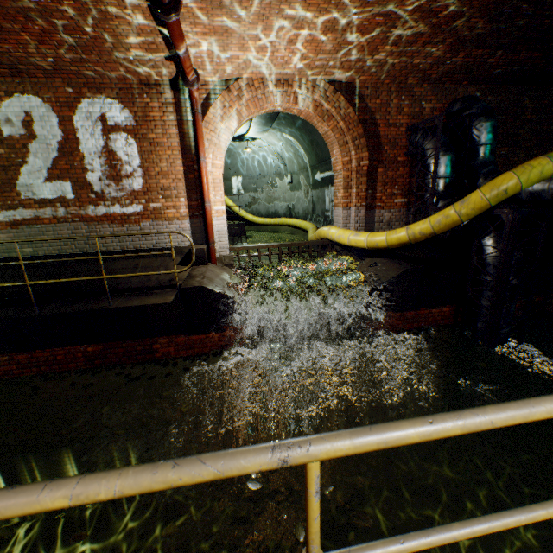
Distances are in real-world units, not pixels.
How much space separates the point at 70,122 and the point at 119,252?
3.01 m

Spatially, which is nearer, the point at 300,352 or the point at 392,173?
the point at 300,352

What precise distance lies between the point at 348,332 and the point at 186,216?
489 centimetres

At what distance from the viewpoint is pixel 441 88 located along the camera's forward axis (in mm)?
7227

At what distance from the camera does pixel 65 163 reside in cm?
634

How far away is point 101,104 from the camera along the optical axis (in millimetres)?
6148

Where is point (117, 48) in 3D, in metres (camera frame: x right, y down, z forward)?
(-3.02, -4.31, 5.24)

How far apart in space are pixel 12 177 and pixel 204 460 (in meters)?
8.55

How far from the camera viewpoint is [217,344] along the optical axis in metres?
5.69

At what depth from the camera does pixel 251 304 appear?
5.48 m

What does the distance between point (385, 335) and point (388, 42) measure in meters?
6.11

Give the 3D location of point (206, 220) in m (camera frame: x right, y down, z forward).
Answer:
(-1.75, -1.38, 6.86)

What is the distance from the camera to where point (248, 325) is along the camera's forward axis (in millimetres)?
5590

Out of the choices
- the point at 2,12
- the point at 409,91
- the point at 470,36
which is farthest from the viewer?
the point at 409,91

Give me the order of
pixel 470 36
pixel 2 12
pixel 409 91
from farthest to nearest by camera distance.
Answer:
pixel 409 91 → pixel 470 36 → pixel 2 12

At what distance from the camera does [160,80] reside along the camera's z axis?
20.4 feet

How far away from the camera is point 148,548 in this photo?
5512mm

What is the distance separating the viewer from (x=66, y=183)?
21.1 feet

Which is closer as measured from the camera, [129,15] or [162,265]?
[129,15]

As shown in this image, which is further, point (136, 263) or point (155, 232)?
point (136, 263)

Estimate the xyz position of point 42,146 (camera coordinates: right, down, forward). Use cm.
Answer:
(-523, -291, 618)

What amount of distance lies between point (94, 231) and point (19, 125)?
256 cm

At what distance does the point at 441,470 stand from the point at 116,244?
9742 mm
